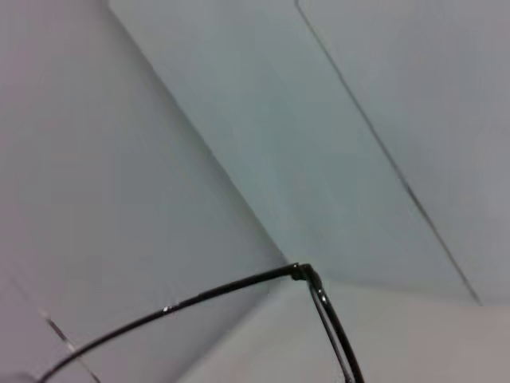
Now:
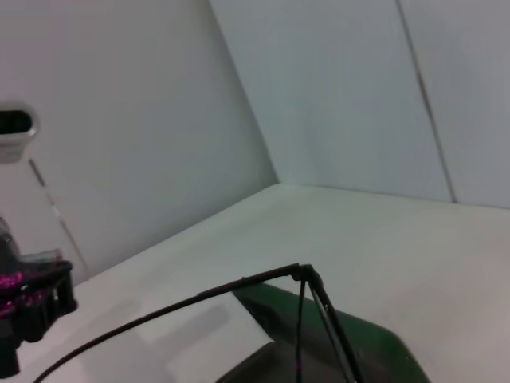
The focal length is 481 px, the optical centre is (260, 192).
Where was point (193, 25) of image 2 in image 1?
[181, 139]
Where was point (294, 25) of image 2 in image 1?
[277, 132]
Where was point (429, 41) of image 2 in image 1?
[411, 148]
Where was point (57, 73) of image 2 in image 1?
[62, 224]
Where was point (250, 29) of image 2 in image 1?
[236, 135]
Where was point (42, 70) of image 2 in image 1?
[48, 226]
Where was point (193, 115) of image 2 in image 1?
[199, 222]
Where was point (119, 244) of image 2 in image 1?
[156, 369]
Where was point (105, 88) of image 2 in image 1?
[111, 224]
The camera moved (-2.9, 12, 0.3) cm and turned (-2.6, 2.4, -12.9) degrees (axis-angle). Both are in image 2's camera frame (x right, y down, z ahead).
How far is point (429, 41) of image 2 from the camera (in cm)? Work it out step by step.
In image 1: (411, 148)
Lens distortion: small
Without the rotation = (411, 148) rotated by (2.6, -2.4, 12.9) degrees = (398, 159)
Parallax in y = 159 - 41 = 118 px
Pixels from centre = 159 - 192 = -33 px
Depth = (focal length * move down - pixels from centre * move ahead) / parallax = (481 * 12 - (-33) * 0.3) / 118 = (5772 - (-9.9)) / 118 = 5781.9 / 118 = 49.0 cm
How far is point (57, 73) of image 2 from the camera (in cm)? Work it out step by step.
In image 1: (62, 224)
Lens distortion: small
Without the rotation = (62, 224) rotated by (2.6, -2.4, 12.9) degrees = (38, 155)
Parallax in y = 155 - 73 = 82 px
Pixels from centre = 155 - 192 = -37 px
Depth = (focal length * move down - pixels from centre * move ahead) / parallax = (481 * 12 - (-37) * 0.3) / 82 = (5772 - (-11.1)) / 82 = 5783.1 / 82 = 70.5 cm
